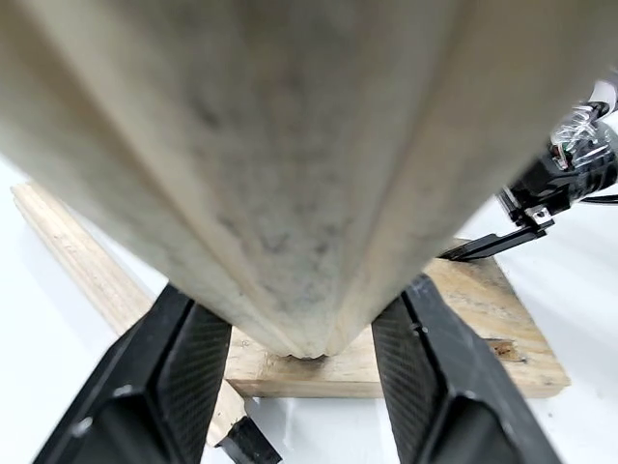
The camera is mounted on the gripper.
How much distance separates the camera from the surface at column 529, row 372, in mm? 193
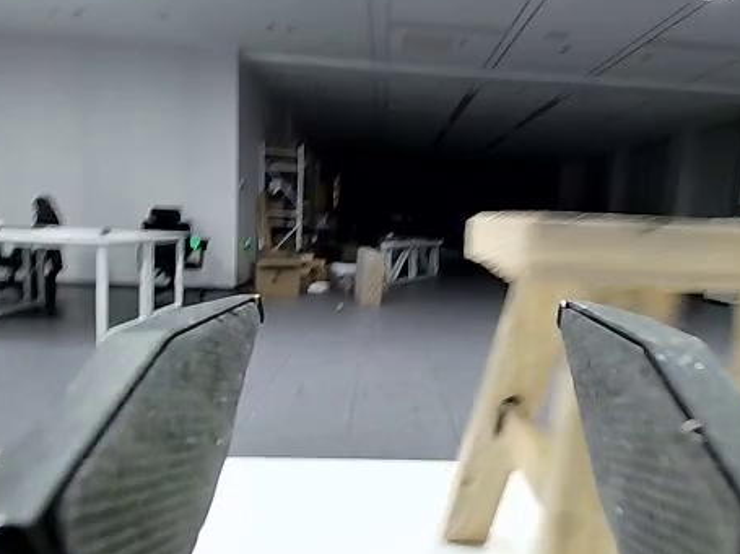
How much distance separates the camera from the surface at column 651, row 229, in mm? 161
